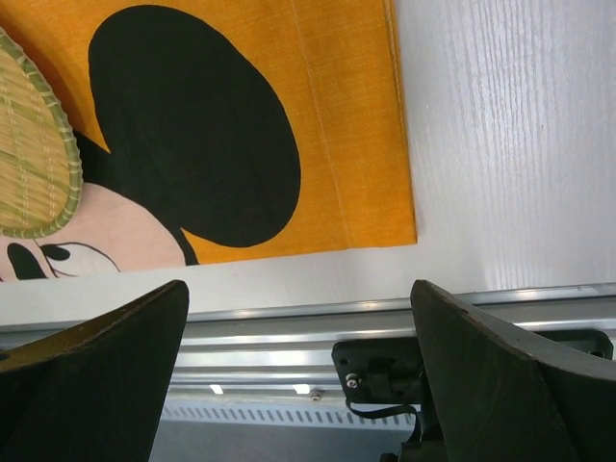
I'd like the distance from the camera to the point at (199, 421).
43 cm.
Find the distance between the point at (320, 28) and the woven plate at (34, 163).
23 cm.
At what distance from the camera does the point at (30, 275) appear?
36 cm.
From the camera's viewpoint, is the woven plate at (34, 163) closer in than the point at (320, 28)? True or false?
False.
